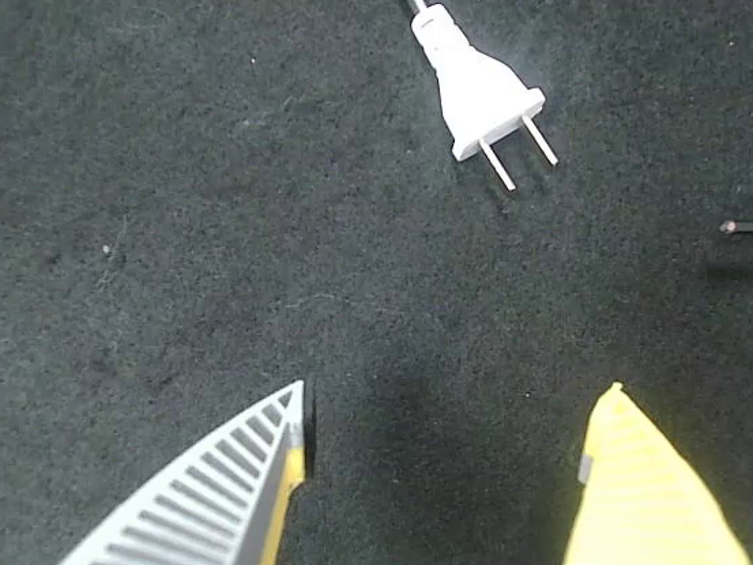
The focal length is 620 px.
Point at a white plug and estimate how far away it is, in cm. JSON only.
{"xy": [488, 102], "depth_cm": 15.4}
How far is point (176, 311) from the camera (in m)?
0.159
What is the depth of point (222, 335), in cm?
15.9
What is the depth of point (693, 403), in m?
0.160
